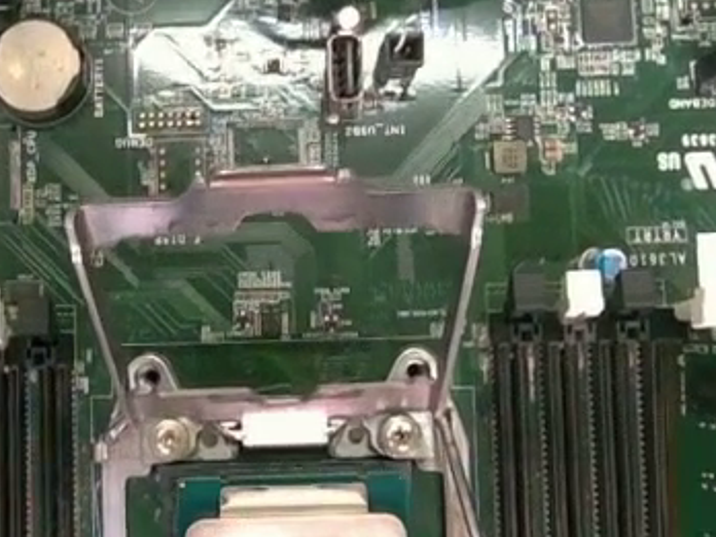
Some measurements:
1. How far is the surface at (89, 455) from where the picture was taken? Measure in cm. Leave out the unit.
16.4
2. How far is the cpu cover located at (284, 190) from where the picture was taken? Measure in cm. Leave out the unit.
17.2
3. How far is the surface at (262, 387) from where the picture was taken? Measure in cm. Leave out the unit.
16.9
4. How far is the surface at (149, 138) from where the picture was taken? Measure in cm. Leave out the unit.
17.1
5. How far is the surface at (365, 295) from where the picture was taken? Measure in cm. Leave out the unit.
17.3
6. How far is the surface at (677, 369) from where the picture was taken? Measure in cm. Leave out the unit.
16.9
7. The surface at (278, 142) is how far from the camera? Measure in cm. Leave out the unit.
17.4
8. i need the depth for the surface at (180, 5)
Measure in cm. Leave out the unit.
17.4
